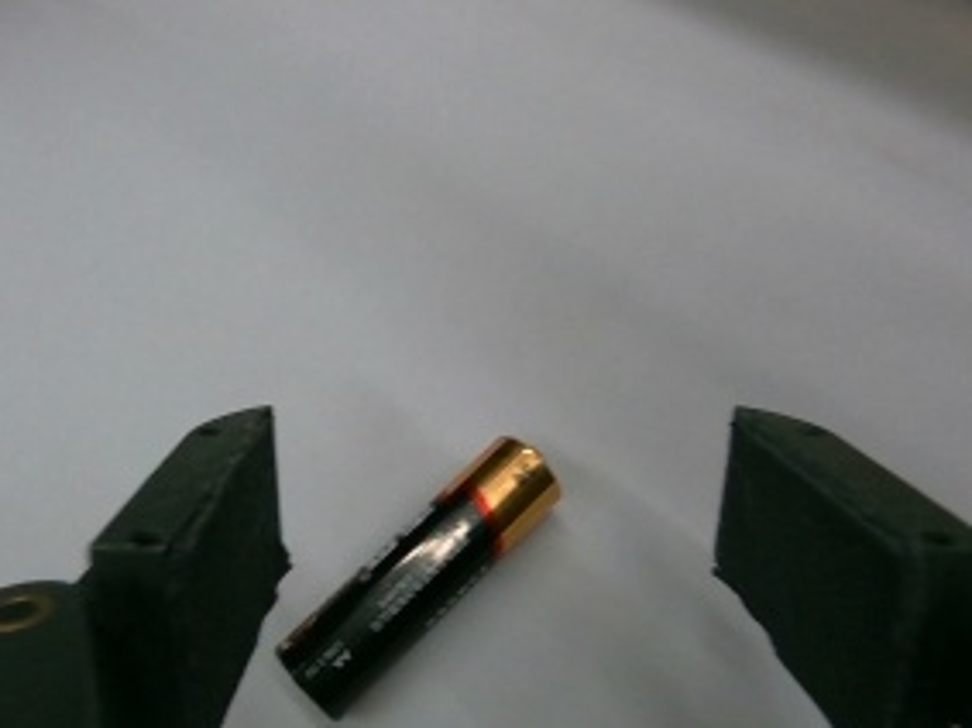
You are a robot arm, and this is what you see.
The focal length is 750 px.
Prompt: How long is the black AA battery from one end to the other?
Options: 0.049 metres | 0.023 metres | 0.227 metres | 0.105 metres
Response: 0.049 metres

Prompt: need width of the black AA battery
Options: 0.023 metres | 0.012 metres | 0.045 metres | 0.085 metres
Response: 0.012 metres

